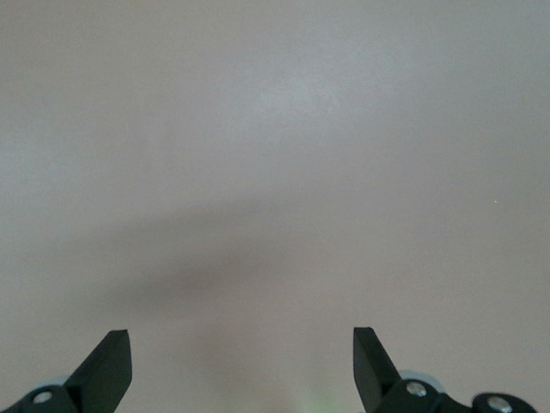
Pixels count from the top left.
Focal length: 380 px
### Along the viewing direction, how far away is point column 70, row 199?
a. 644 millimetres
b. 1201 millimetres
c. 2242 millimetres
a

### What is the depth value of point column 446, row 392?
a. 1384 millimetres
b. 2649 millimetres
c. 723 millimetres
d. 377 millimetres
c

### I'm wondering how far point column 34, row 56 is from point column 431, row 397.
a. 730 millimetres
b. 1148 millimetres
a

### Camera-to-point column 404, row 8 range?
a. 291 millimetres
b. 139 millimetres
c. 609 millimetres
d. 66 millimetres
c

